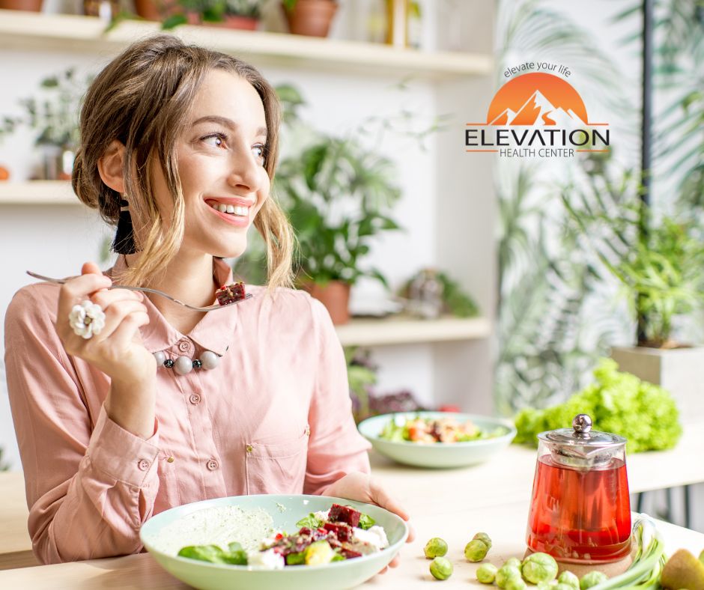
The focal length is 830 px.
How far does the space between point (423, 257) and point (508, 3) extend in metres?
1.19

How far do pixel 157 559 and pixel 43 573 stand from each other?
0.21m

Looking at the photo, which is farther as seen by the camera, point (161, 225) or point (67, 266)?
point (67, 266)

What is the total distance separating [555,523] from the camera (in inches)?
41.5

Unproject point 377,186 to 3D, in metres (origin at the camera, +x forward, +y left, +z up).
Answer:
(3.46, -0.10, 0.45)

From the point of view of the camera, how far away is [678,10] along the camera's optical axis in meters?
3.44

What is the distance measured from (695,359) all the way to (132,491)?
1.61 metres

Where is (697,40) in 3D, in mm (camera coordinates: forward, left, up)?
(3465, -1435, 1056)

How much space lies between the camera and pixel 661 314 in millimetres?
2227

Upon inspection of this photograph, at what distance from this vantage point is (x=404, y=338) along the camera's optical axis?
338cm

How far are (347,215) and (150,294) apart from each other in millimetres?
2337

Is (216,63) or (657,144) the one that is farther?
(657,144)

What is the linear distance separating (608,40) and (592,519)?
284 centimetres

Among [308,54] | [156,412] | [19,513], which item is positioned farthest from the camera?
[308,54]

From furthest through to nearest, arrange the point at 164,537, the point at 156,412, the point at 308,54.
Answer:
the point at 308,54 → the point at 156,412 → the point at 164,537

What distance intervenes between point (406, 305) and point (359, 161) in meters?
0.74

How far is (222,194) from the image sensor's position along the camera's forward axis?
1312 millimetres

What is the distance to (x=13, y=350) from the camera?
1.27m

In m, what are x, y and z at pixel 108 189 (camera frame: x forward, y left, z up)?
(1.46, 0.43, 0.18)

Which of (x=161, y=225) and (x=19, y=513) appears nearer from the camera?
(x=161, y=225)

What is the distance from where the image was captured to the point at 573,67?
3393mm

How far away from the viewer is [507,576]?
101 cm

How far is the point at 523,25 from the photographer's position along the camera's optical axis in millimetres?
3398
